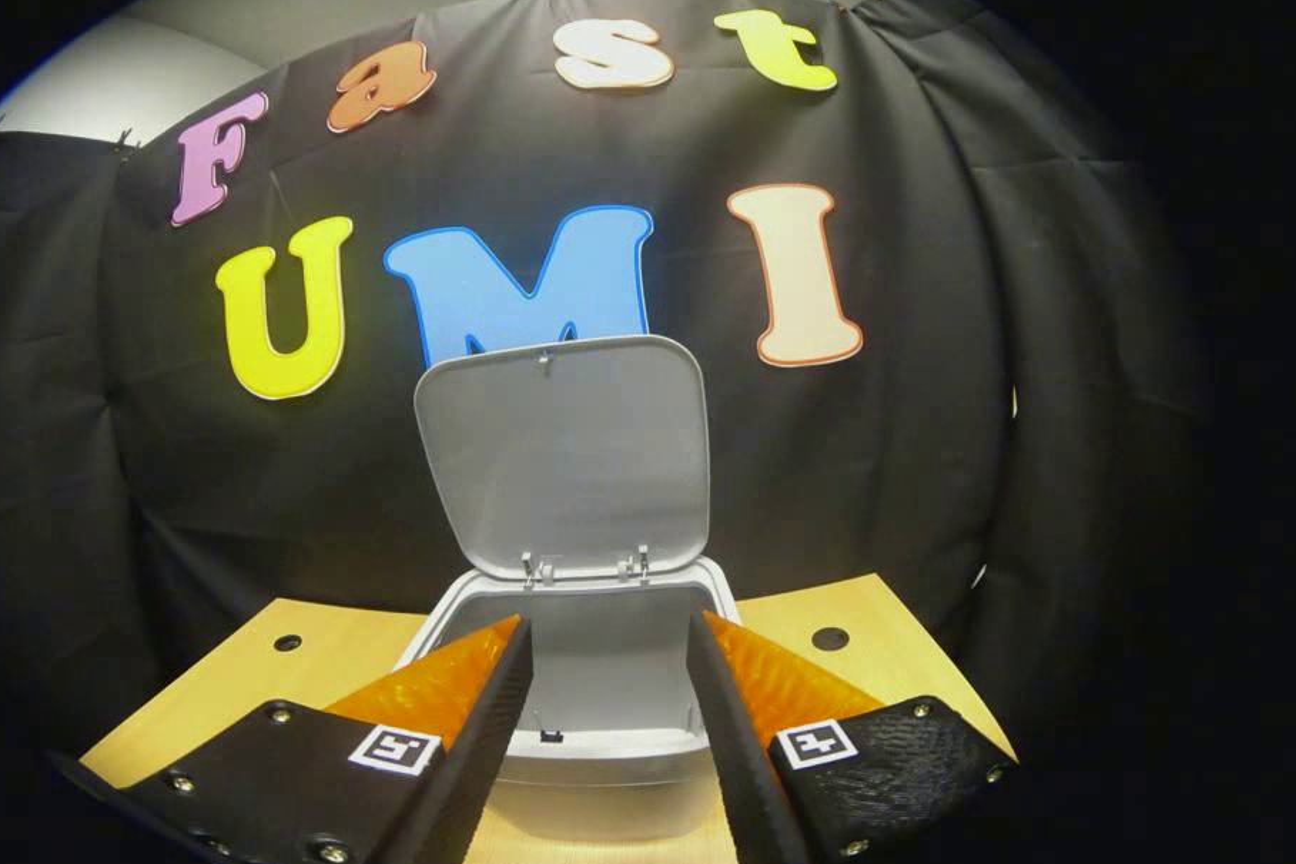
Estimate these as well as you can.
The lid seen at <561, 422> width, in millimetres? I'd say 183 millimetres.
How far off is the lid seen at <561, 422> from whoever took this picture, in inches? Around 11.1 inches.
